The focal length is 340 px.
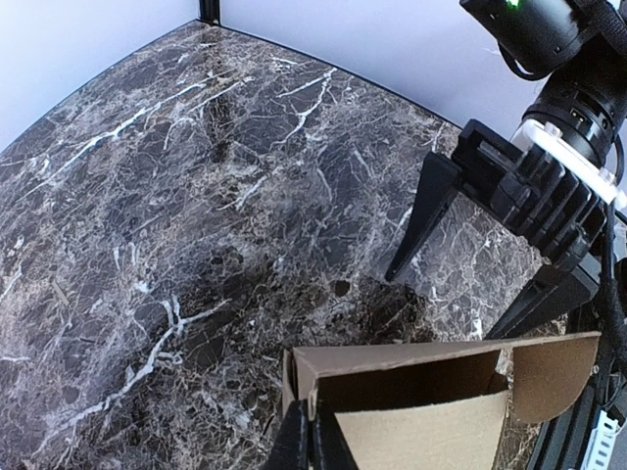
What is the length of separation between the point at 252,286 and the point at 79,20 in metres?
0.468

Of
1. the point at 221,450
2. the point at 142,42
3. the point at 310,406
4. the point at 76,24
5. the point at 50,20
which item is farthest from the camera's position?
the point at 142,42

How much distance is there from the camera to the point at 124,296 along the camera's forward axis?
25.6cm

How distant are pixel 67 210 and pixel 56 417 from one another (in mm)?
205

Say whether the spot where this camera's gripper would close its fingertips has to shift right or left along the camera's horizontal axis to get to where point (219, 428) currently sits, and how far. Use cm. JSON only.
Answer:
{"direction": "left", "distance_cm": 6.5}

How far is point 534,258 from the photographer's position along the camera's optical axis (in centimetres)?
31.9

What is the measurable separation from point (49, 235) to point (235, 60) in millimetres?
343

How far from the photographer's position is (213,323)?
0.255 meters

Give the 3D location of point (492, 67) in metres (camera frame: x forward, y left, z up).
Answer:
(0.372, -0.257, 0.233)

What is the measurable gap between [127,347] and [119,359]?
0.044 ft

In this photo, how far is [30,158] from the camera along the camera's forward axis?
1.048 feet

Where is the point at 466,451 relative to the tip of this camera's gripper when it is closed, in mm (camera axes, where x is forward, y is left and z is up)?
(28, -72, -45)

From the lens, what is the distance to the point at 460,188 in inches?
7.46

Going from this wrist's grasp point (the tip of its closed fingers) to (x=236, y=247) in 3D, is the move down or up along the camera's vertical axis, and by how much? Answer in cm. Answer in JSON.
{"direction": "up", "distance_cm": 4.5}

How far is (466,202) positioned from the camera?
34.6 centimetres

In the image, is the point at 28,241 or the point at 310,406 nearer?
the point at 310,406

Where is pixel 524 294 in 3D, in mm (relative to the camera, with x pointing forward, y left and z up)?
(172, -133, -35)

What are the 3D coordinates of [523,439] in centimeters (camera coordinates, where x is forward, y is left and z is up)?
(22.1, -19.8, -18.3)

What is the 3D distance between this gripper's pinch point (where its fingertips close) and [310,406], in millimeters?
14

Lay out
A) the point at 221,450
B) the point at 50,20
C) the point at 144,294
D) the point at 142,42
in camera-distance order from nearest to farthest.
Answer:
the point at 221,450 → the point at 144,294 → the point at 50,20 → the point at 142,42

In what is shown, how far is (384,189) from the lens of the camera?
340 millimetres

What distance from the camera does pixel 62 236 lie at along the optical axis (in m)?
0.275

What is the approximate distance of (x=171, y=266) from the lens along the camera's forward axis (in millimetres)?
275

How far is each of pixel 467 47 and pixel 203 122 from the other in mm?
363

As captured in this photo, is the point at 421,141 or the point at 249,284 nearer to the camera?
the point at 249,284

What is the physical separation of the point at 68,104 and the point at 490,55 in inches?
23.33

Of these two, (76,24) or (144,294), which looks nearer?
(144,294)
